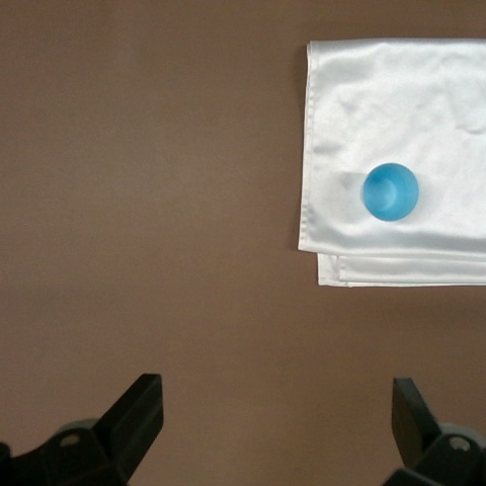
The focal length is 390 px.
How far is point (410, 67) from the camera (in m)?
0.569
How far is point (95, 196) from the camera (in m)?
0.596
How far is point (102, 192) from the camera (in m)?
0.595
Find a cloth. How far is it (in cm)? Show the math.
Location: (482, 153)
Endpoints: (460, 41), (460, 285)
Span in the image = 285 - 41 = 244 px
Actual span ≈ 35.8 cm
Distance from the camera = focal length × actual span / span in the image = 390 × 35.8 / 244 = 57.2 cm
